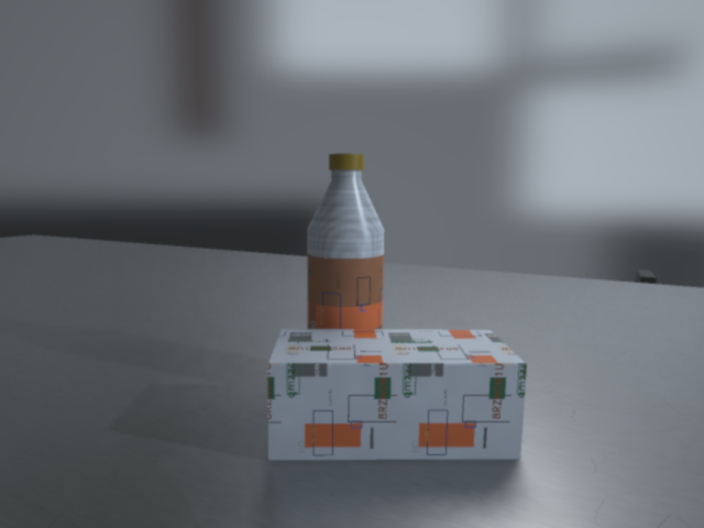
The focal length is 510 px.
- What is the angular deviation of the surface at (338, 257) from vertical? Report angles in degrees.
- 1 degree
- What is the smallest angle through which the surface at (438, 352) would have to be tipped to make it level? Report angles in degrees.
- 0 degrees
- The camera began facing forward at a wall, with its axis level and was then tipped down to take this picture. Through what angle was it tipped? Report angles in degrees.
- 9 degrees
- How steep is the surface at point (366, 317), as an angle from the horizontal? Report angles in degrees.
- 90 degrees
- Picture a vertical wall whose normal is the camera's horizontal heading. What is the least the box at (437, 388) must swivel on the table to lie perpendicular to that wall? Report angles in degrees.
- 88 degrees
